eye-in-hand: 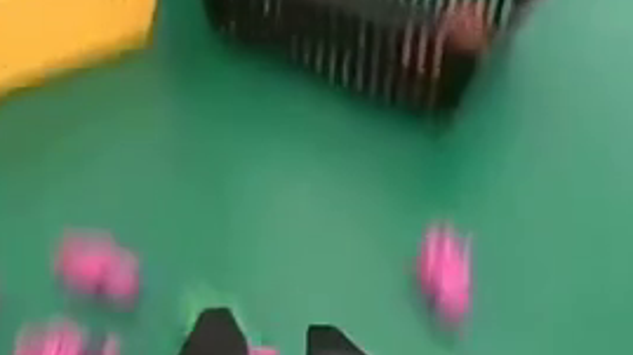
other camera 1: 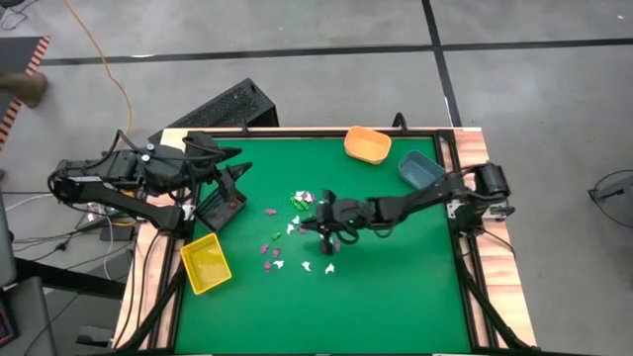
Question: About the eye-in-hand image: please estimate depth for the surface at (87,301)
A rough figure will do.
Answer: Approximately 0.27 m

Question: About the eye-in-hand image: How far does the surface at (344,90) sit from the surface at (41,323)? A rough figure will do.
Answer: Approximately 0.19 m

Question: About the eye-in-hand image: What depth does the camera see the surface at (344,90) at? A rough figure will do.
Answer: Approximately 0.38 m

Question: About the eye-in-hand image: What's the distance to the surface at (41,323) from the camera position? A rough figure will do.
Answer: Approximately 0.26 m

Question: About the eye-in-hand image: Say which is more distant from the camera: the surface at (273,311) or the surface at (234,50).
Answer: The surface at (234,50)

